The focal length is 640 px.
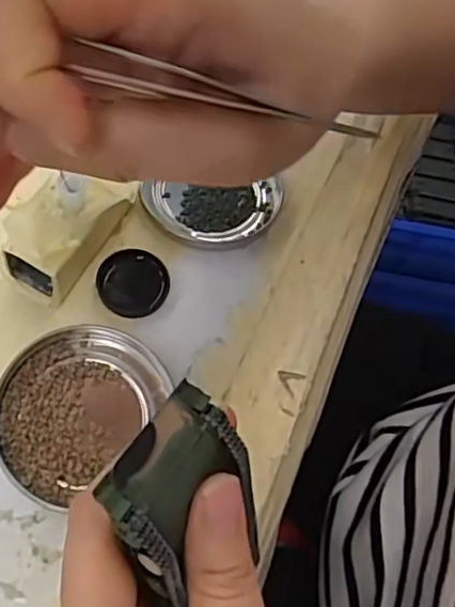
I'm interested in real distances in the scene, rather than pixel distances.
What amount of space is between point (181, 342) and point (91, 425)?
0.06 meters

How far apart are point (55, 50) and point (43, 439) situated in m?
0.20

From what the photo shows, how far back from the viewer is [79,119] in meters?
0.14

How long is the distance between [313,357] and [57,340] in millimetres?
123

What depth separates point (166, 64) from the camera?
142 millimetres

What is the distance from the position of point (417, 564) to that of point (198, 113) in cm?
24.3

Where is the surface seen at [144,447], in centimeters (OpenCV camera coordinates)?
(-2.4, 3.9, 18.4)

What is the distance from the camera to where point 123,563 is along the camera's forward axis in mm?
184

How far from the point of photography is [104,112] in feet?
0.48

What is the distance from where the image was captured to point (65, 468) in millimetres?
278

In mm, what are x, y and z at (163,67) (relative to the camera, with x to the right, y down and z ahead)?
(-15, -54, 142)

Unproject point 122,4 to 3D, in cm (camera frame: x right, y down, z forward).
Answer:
(-2.2, -6.4, 13.0)

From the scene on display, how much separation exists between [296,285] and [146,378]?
0.09 metres

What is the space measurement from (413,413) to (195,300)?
215mm

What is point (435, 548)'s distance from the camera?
297 millimetres

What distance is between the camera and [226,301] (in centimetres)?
33.0

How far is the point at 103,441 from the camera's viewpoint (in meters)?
0.28

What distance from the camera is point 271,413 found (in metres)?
0.31
